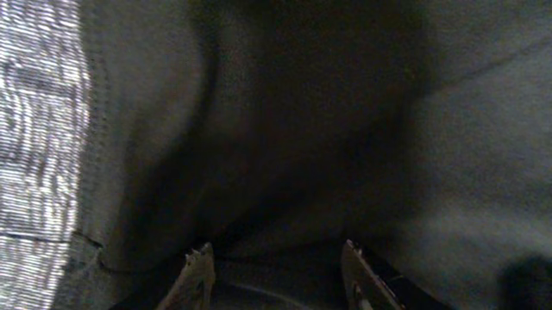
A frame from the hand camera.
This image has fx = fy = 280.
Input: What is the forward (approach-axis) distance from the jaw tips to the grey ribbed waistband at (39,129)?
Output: 12 mm
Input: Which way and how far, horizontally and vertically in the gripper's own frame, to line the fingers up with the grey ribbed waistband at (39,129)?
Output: left: 75 mm; up: 41 mm
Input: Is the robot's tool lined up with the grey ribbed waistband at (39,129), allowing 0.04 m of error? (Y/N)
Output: N
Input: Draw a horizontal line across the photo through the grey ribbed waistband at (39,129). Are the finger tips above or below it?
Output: below
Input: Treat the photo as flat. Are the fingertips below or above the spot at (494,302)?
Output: above
